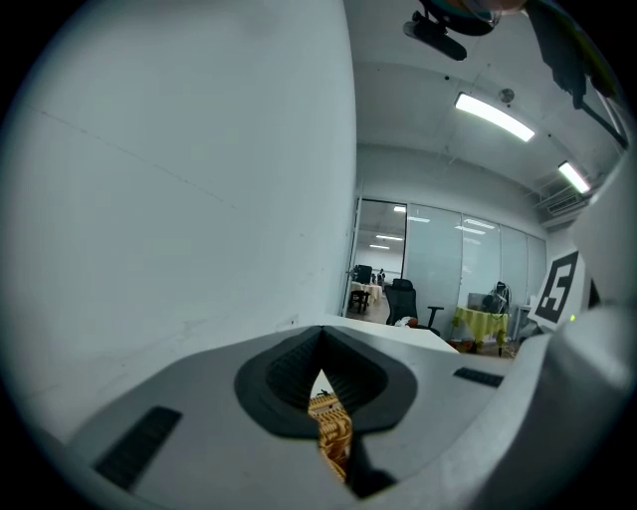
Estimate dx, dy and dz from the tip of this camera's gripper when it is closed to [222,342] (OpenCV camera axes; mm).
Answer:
(-106, 35, 15)

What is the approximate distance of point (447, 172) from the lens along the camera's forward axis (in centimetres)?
197.3

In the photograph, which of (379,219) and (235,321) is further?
(379,219)

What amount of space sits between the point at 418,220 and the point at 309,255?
2487 millimetres

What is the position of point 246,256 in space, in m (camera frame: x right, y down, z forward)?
(-0.081, 0.002, 0.157)

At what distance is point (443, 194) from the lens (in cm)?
201.6

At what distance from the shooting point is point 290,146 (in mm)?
206

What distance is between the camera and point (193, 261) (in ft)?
0.31

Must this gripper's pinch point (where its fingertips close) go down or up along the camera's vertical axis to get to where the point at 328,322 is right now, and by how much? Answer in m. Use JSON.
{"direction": "down", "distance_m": 0.263}

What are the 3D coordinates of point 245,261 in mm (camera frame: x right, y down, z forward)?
(-82, 7, 156)

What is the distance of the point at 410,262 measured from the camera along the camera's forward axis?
2.17 metres

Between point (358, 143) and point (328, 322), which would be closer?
point (328, 322)

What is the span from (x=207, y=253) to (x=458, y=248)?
3105 mm

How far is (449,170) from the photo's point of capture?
1962mm

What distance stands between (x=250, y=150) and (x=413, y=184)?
2.80m

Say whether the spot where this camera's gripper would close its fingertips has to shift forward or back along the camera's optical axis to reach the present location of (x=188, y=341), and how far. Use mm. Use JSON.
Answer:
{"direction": "back", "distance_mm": 22}

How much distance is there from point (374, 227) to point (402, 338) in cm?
234.4

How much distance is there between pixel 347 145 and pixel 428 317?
8.791ft

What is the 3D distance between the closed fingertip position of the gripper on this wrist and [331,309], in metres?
1.02

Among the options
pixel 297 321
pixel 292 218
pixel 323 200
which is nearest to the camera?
pixel 292 218

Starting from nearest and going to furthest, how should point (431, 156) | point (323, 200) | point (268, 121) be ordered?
point (268, 121) < point (323, 200) < point (431, 156)

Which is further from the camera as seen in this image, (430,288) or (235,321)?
(430,288)

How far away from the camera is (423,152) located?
2.05m

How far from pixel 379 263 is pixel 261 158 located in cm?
309.9

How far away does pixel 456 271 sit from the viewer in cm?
200.8

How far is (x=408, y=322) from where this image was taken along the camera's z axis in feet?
5.03

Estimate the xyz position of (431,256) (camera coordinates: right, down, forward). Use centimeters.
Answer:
(182.0, 2.3, 210.8)
